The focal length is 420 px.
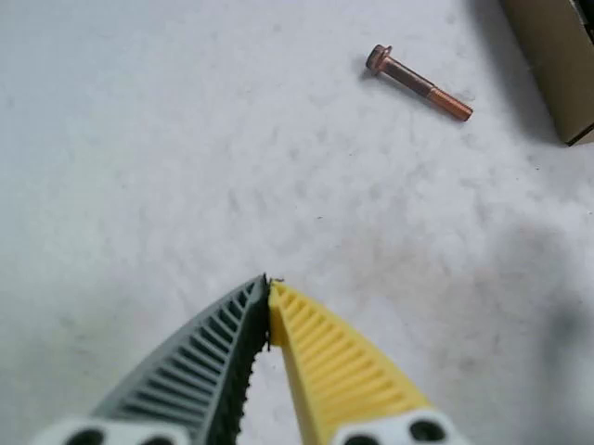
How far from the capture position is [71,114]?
0.900 feet

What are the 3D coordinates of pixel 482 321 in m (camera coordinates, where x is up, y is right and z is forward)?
(-0.054, 0.100, 0.230)

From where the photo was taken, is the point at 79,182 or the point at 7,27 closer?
the point at 79,182

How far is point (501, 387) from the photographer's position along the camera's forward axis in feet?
0.720

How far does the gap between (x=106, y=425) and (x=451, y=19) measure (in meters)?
0.307

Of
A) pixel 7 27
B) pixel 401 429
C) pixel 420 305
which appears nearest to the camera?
pixel 401 429

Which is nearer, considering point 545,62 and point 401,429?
point 401,429

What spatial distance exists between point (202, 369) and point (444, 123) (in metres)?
0.226

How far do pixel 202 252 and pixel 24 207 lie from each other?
11.4cm

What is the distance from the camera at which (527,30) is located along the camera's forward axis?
26.6cm

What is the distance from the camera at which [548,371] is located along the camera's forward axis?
222 millimetres

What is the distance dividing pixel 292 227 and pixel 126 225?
9.9 cm

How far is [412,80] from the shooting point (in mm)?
260

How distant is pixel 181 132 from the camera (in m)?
0.268

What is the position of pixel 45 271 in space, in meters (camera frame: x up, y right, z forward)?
(-0.028, -0.145, 0.242)

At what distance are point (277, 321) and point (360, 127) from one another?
0.178m

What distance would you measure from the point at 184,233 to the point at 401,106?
0.515 feet

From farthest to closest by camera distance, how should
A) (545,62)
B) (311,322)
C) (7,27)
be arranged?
(7,27)
(545,62)
(311,322)

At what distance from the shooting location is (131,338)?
22.9 centimetres

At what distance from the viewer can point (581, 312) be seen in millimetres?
231

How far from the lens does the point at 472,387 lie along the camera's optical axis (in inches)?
8.64

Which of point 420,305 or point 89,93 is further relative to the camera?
point 89,93

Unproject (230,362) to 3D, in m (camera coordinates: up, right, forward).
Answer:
(-0.031, -0.015, 0.093)
